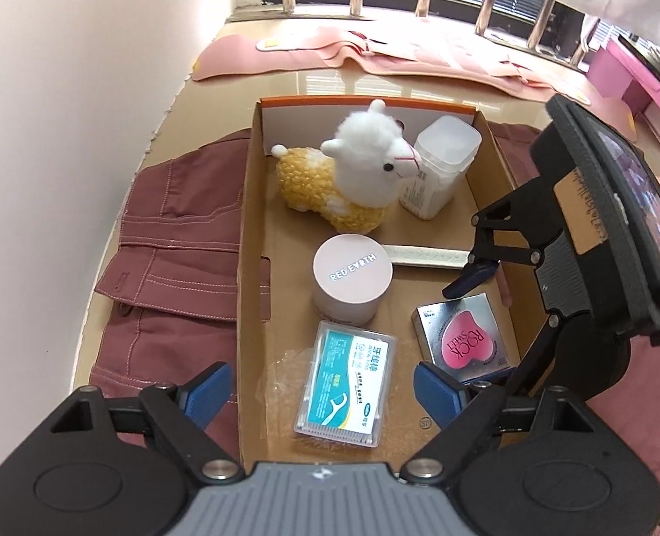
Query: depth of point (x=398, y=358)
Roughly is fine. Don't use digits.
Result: Two hundred sixty-two millimetres.
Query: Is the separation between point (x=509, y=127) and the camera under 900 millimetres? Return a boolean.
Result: True
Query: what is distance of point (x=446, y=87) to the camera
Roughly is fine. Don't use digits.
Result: Four hundred fifty-three millimetres.
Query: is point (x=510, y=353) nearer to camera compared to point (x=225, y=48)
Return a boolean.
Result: True
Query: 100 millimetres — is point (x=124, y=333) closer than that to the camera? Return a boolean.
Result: False
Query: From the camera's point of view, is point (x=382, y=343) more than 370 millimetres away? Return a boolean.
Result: False
